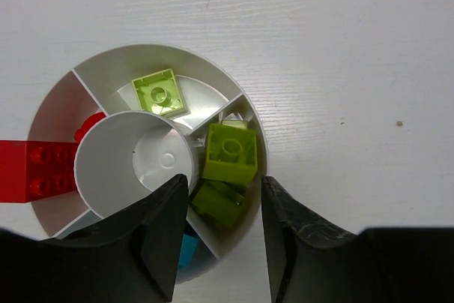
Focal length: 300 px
On a round trip from its current spot to the red brick at (37, 170) and back, does the gripper's return leg head left in the camera view? no
If the arm slides the red brick at (37, 170) to the left in the image, does that move it away from or toward the cyan brick at (187, 250)? away from
If this photo were turned upside down, which would then appear higher in it: the red brick at (37, 170) or the cyan brick at (187, 250)? the cyan brick
